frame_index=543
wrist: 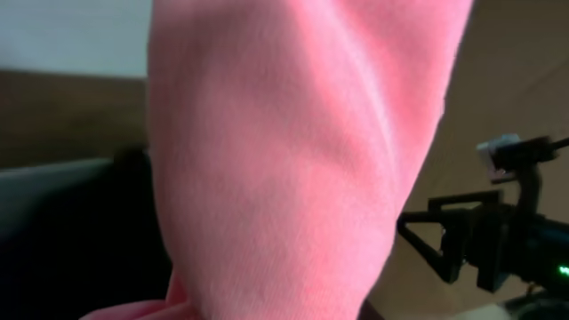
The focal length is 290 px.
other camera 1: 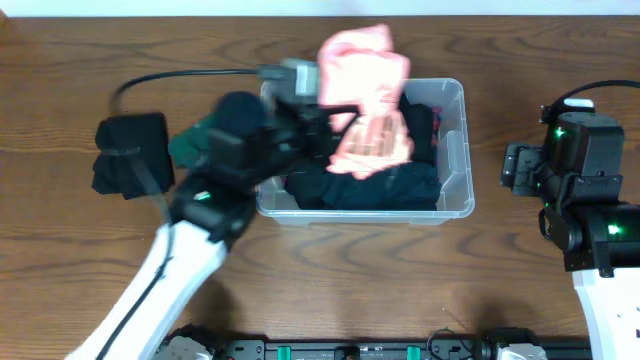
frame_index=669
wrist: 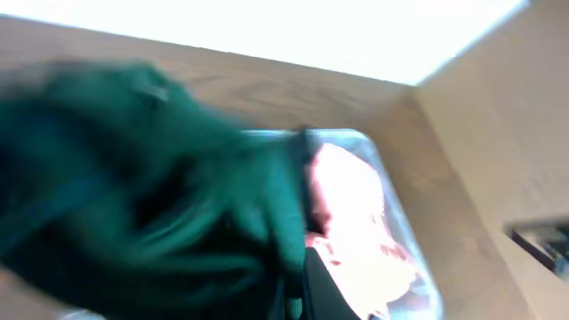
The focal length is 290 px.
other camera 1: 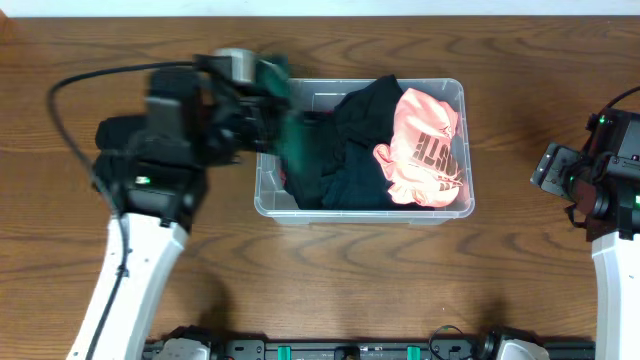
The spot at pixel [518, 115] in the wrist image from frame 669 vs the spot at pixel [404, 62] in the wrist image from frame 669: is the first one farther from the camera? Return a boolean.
false

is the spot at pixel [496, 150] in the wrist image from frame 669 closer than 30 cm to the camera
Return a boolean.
false

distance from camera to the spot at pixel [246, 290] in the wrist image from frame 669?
~6.7 cm

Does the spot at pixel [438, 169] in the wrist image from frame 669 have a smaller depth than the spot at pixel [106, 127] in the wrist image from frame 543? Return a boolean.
false

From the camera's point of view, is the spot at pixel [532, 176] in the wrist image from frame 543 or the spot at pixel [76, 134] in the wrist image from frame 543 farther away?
the spot at pixel [76, 134] in the wrist image from frame 543

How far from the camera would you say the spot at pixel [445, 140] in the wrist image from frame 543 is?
~71.7 cm

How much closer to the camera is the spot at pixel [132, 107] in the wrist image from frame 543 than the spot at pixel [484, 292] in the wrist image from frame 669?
18.7 cm

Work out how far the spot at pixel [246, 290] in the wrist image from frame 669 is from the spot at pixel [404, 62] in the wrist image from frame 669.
~95.7 cm

